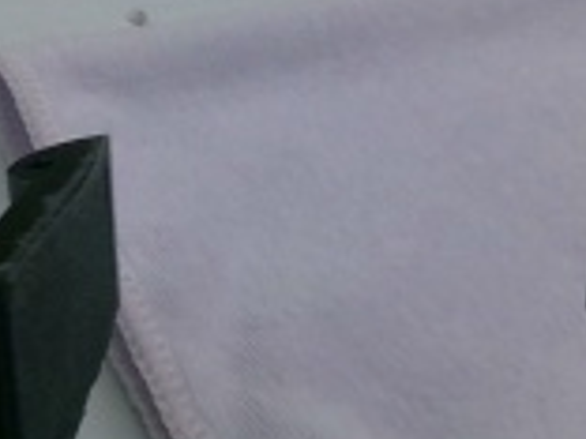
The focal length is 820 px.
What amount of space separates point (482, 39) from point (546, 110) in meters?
0.03

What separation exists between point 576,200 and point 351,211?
6.9cm

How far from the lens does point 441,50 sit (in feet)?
0.82

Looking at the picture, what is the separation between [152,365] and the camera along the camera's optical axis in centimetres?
15.5

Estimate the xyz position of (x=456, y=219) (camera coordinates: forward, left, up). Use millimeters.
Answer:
(205, -41, 0)

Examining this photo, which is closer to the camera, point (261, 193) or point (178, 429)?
point (178, 429)

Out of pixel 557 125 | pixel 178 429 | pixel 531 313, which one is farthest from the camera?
pixel 557 125

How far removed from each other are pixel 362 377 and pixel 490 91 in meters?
0.11

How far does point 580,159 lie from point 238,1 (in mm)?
109

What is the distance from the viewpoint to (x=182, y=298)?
167mm

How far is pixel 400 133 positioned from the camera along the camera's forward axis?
0.719 feet

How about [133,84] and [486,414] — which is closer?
[486,414]

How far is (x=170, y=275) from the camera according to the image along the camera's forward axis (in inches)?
6.67

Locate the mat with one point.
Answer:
(403, 204)

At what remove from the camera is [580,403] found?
18.0 cm

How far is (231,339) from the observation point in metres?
0.17

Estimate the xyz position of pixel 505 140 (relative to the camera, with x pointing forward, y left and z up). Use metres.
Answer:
(0.231, -0.060, 0.023)

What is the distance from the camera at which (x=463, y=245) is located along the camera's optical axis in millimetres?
200
